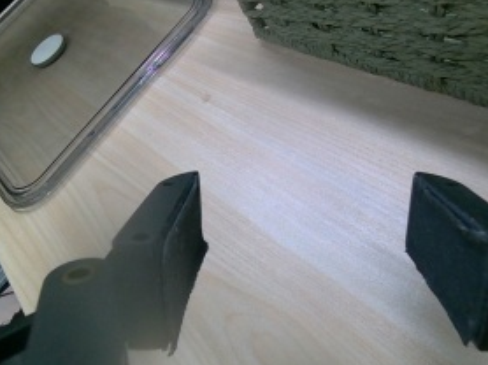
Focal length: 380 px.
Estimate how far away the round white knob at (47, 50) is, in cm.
32.4
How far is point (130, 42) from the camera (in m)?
0.29
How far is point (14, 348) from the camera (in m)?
0.06
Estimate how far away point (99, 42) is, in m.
0.31
